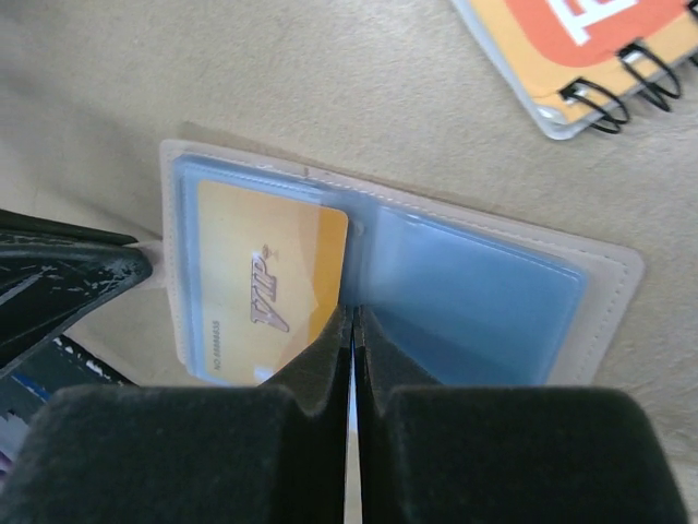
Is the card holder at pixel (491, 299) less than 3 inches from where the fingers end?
Yes.

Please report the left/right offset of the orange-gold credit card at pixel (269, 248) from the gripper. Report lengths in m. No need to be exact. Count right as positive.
-0.03

